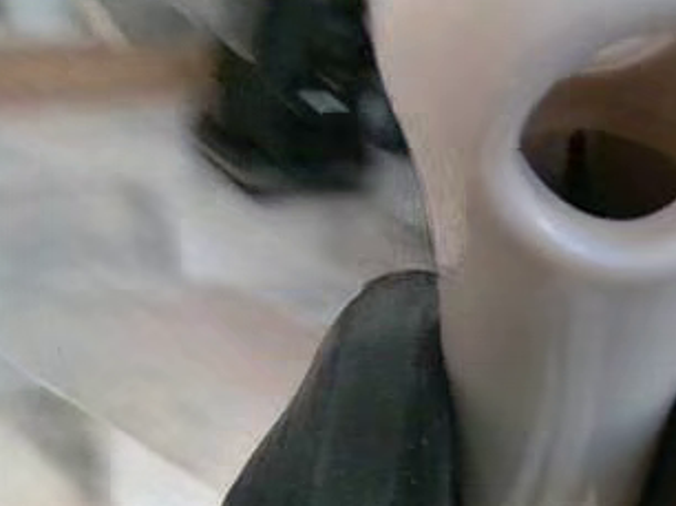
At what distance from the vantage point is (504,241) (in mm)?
61

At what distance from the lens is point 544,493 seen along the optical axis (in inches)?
3.03

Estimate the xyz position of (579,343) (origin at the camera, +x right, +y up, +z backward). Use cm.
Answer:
(1.8, -0.7, -6.4)

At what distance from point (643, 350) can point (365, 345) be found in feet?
0.07

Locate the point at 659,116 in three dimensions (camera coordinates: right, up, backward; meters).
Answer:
(0.024, 0.010, -0.064)

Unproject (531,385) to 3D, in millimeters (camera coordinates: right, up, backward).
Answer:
(15, -10, -68)

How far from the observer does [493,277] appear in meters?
0.06

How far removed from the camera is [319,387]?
7.1 cm

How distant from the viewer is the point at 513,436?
7.3 centimetres

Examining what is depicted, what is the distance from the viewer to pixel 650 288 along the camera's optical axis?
61 mm

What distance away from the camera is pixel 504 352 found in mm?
67

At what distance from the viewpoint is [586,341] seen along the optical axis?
0.208 ft

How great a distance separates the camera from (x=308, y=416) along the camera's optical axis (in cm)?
6.9
